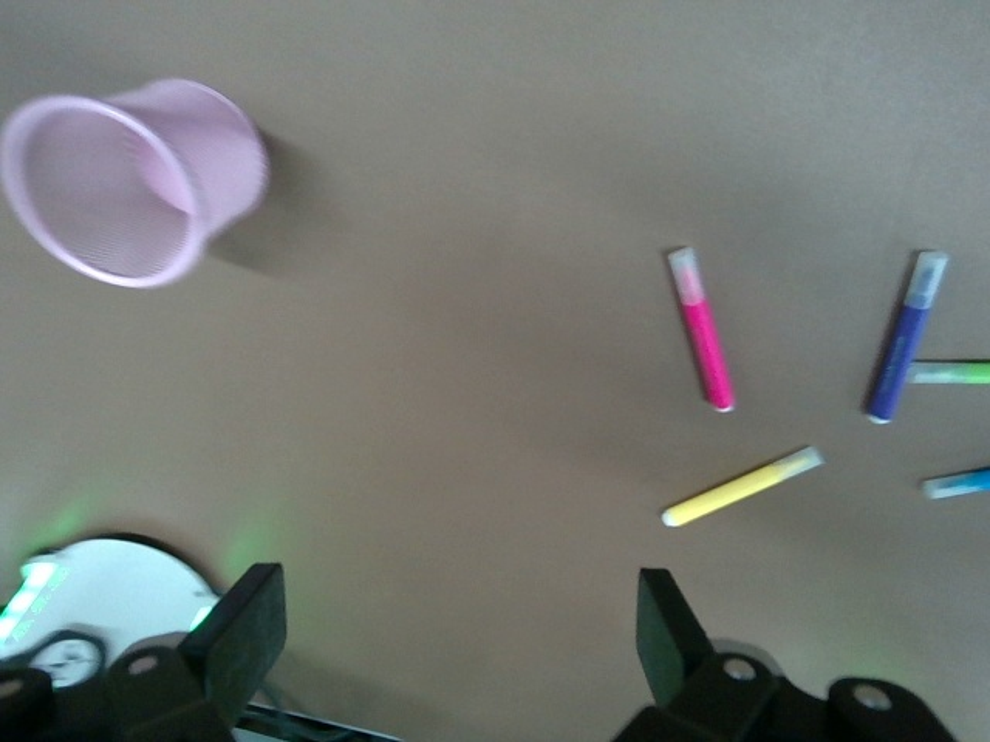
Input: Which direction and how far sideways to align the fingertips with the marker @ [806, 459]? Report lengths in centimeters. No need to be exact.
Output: Best guess: 25 cm right.
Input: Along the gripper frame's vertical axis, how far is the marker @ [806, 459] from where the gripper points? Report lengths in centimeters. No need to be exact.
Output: The gripper should go 3 cm down.
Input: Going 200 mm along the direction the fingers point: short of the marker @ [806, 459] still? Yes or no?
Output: yes
